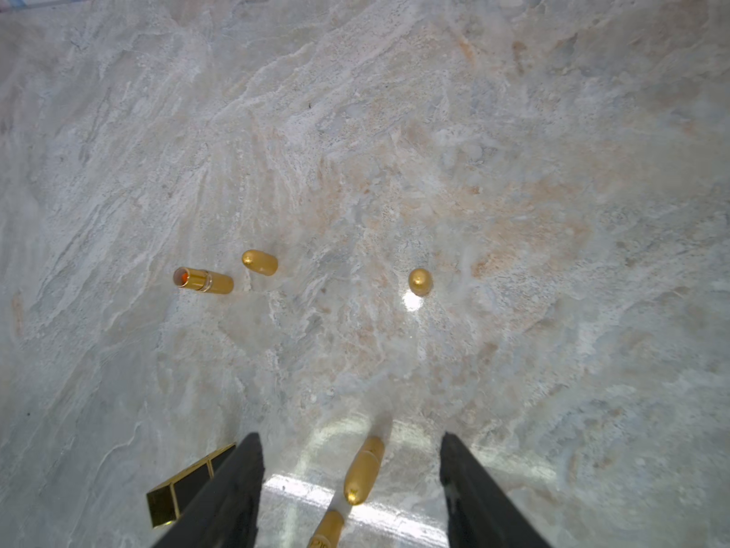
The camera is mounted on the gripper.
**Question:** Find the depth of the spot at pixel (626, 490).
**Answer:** 22 cm

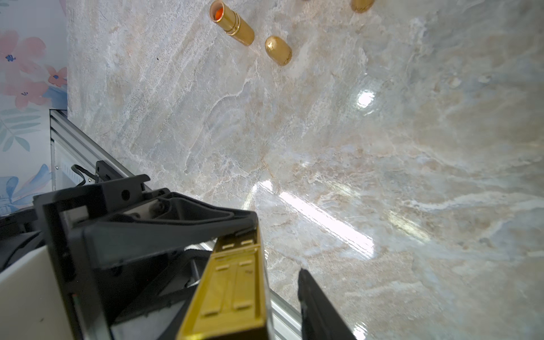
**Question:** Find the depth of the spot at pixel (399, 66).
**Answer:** 17 cm

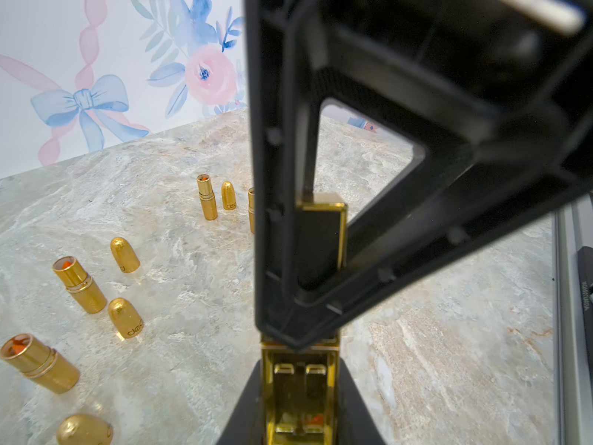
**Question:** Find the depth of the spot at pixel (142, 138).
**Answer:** 53 cm

